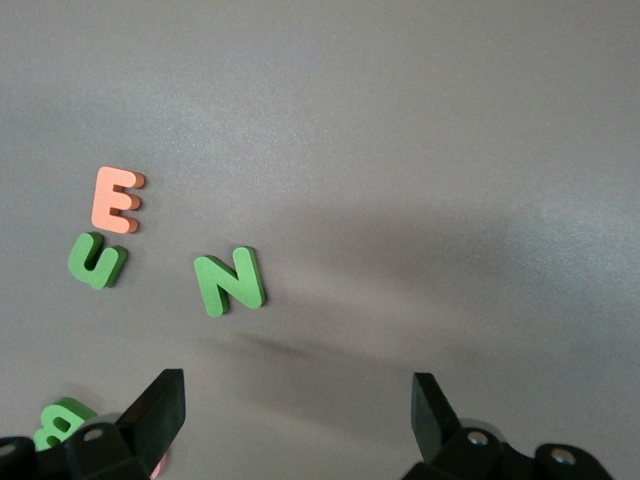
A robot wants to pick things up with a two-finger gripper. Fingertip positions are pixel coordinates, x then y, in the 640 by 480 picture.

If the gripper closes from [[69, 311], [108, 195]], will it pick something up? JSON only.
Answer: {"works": false, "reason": "blocked"}

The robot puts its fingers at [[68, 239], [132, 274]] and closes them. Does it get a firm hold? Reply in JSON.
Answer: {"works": true}

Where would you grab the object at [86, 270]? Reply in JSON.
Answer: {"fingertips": [[60, 237], [137, 281]]}

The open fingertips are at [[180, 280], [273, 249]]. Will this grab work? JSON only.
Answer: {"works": true}

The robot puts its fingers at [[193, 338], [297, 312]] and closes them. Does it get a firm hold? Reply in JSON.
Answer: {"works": false, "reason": "misses"}

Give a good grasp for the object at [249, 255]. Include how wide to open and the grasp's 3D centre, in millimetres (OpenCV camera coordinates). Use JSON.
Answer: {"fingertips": [[183, 292], [281, 268]], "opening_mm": 53, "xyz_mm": [-46, 18, 197]}

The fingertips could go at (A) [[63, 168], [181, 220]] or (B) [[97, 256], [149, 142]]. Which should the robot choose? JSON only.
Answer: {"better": "A", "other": "blocked"}

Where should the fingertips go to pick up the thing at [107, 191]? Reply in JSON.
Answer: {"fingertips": [[80, 190], [161, 209]]}

